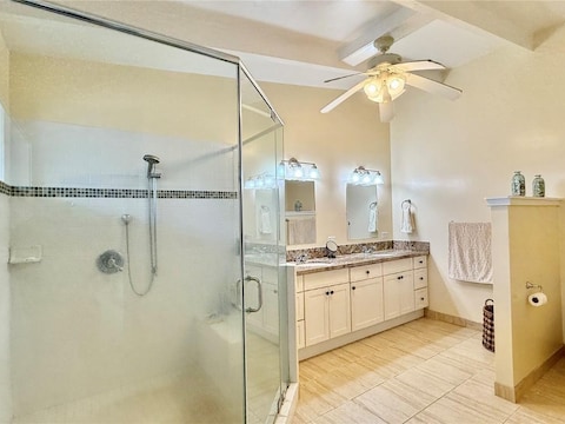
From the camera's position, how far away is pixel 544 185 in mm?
2712

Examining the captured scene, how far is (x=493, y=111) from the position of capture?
3.17 metres

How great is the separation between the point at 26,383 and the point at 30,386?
0.03 meters

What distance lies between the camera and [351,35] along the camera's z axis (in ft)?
9.28

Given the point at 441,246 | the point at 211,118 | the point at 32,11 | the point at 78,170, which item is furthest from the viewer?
the point at 441,246

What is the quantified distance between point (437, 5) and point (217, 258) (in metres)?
2.49

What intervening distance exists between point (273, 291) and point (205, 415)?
0.91 m

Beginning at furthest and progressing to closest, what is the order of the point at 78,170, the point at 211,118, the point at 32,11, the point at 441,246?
1. the point at 441,246
2. the point at 211,118
3. the point at 78,170
4. the point at 32,11

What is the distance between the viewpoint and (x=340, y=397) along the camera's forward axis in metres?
2.27

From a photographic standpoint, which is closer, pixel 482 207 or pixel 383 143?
pixel 482 207

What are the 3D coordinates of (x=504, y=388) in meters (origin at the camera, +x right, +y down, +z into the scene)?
(1.53, 1.21, 2.13)

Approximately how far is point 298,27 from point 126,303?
256cm

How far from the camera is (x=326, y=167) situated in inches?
145

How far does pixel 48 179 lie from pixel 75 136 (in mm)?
339

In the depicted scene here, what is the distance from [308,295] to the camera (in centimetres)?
284

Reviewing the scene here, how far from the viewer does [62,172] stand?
2.21 meters

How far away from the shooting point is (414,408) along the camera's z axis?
6.85ft

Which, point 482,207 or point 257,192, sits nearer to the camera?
point 257,192

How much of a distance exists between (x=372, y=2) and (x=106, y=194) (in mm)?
2400

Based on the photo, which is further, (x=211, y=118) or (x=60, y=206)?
(x=211, y=118)

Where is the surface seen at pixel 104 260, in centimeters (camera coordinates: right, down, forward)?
(-124, 34, 231)

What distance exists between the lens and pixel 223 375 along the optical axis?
2.25 meters

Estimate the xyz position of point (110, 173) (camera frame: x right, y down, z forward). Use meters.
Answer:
(-1.23, -0.27, 2.36)
